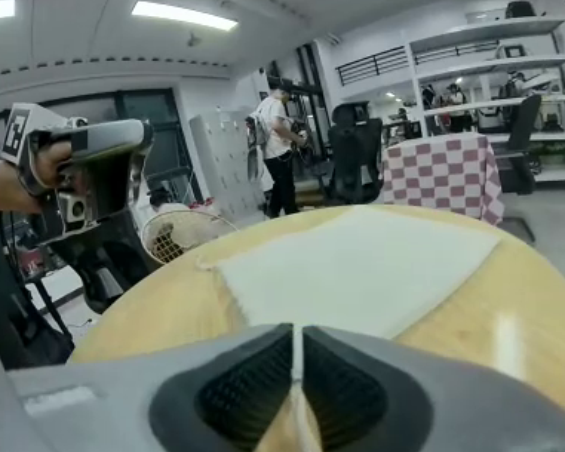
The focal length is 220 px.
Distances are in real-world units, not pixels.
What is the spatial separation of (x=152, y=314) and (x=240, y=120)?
410.1 cm

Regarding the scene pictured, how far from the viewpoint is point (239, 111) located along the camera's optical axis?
3757mm

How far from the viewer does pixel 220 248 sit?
1.487ft

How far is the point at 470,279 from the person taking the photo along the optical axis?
0.588ft

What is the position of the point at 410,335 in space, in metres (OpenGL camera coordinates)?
(0.099, -0.088, -0.153)

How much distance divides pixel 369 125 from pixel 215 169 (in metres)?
2.606

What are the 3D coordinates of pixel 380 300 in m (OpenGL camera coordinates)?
(0.094, -0.073, -0.201)

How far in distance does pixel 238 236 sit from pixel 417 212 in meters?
0.366

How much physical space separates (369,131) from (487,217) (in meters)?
1.067

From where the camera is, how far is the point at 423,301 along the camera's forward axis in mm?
179

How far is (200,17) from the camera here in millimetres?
1723

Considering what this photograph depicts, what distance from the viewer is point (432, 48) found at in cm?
192.9

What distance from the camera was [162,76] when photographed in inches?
116.76

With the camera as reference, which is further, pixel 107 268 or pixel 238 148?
pixel 238 148

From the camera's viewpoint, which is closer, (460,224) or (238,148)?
(460,224)

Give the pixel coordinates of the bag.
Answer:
[358,263]

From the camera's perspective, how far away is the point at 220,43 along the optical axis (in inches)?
114.96

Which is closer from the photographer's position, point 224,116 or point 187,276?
point 187,276
